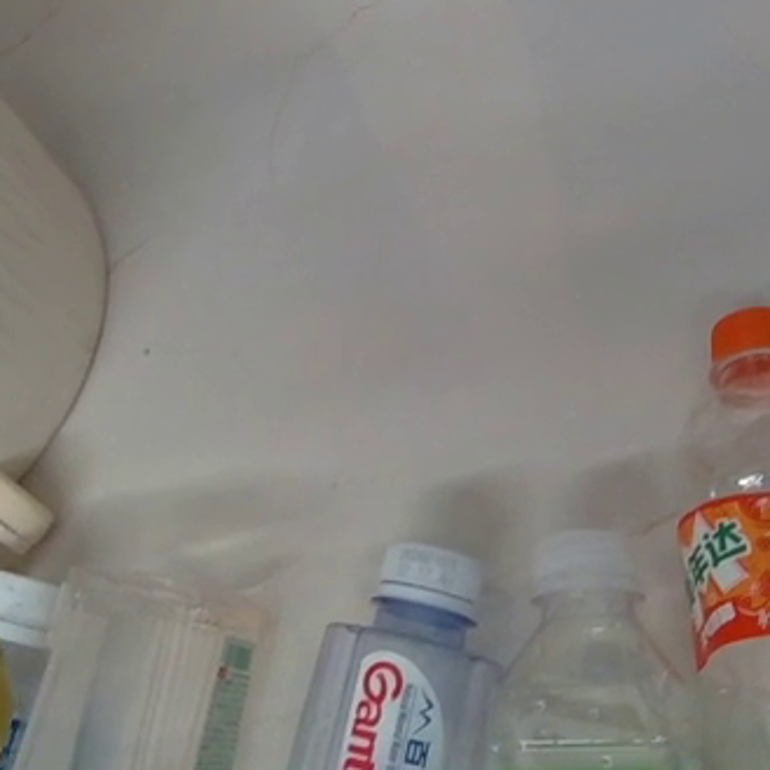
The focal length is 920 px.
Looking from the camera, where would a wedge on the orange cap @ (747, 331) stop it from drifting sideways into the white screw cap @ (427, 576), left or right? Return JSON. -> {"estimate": "left"}
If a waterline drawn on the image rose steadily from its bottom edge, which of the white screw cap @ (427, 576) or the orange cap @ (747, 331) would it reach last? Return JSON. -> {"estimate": "the orange cap"}
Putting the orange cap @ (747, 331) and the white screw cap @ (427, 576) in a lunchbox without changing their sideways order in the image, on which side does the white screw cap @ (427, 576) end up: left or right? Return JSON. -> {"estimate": "left"}
